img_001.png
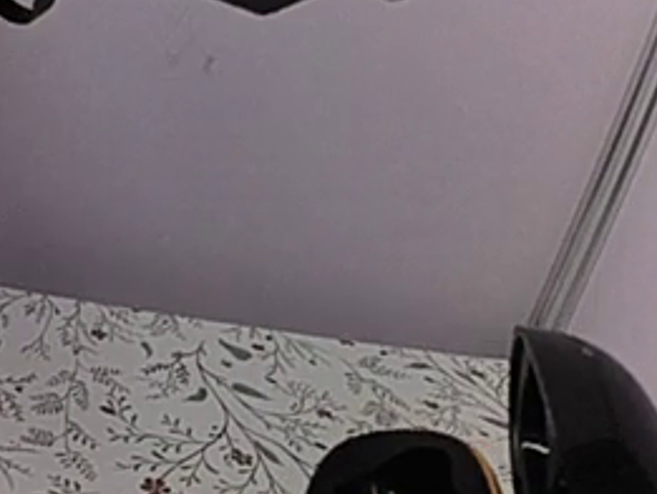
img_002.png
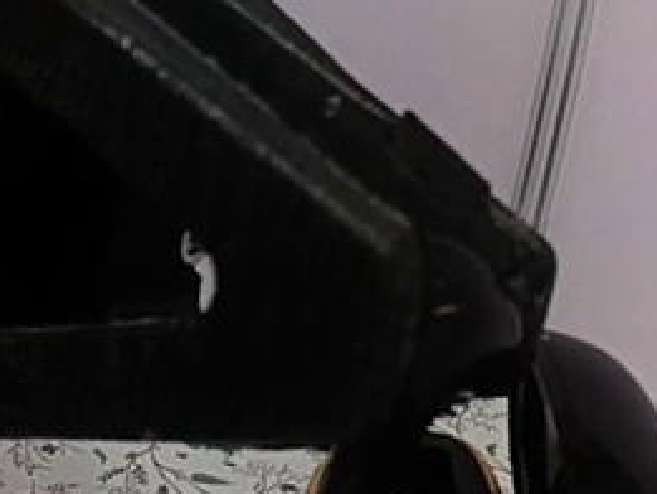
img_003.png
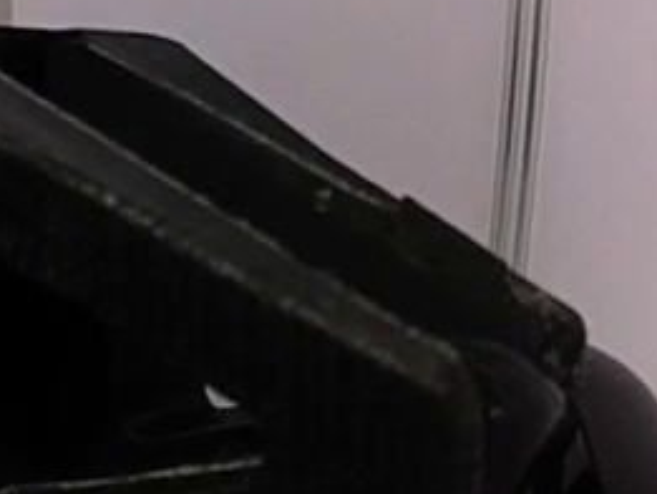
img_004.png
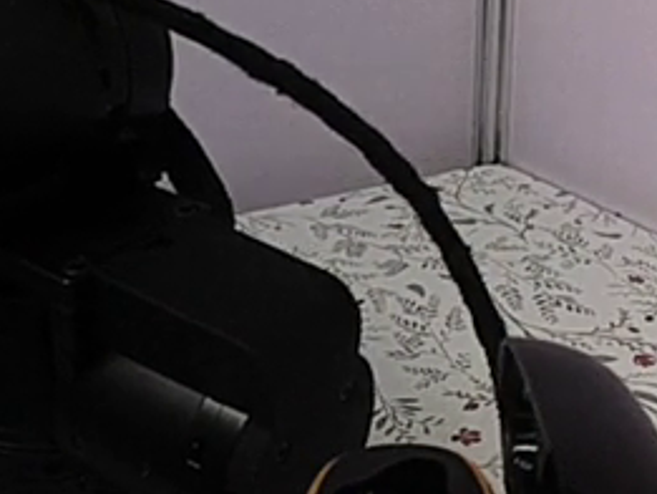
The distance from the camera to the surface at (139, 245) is 195 millimetres.
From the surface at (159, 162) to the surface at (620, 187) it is 670 millimetres.
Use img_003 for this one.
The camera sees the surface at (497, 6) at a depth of 837 millimetres.
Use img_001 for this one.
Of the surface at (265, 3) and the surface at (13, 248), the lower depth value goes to the surface at (265, 3).
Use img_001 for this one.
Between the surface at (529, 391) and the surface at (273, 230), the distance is 694 millimetres.
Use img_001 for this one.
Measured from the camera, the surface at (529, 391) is 96 millimetres away.
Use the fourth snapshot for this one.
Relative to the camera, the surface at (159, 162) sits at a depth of 232 millimetres.
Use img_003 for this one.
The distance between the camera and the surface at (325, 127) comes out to 776 millimetres.
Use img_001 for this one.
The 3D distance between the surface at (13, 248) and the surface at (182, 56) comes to 218 millimetres.
